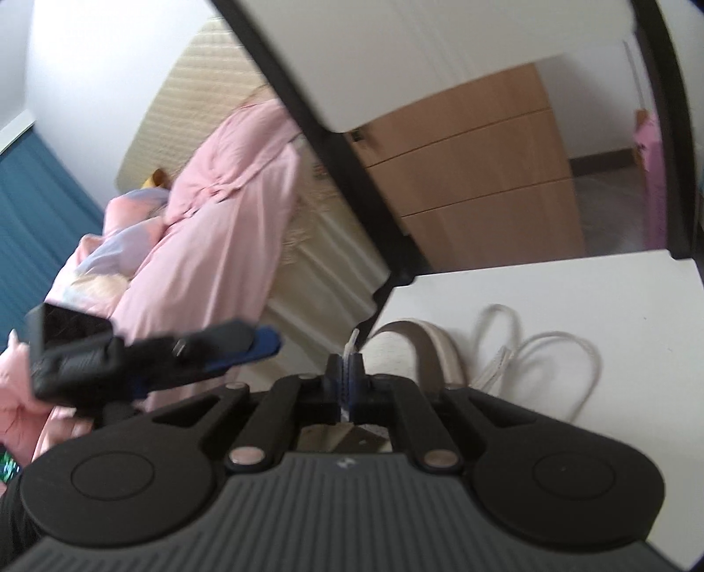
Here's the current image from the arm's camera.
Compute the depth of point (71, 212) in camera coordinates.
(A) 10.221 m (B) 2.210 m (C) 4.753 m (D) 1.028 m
(B) 2.210 m
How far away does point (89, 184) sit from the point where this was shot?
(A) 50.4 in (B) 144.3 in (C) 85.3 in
(C) 85.3 in
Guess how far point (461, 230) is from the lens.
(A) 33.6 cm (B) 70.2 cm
(B) 70.2 cm
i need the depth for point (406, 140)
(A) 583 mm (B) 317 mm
(A) 583 mm
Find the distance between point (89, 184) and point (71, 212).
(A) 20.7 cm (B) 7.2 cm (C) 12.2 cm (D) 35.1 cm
(D) 35.1 cm
